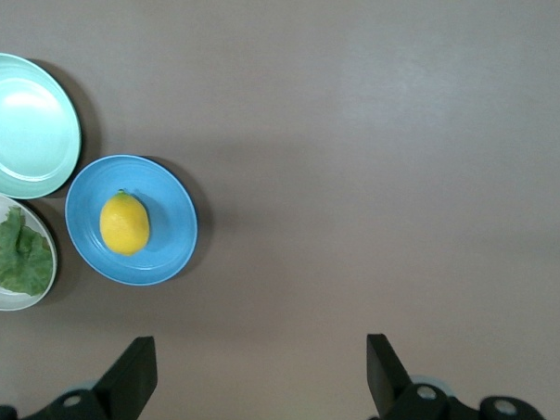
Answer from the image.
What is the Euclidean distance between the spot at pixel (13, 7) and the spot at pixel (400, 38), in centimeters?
Around 51.7 centimeters
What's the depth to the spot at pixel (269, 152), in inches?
Around 19.8 inches
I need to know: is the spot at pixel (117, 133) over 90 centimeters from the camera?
No
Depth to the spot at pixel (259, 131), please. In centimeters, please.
Around 49.6 centimeters
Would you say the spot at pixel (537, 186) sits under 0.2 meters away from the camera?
No
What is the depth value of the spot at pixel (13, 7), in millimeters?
Around 488 millimeters
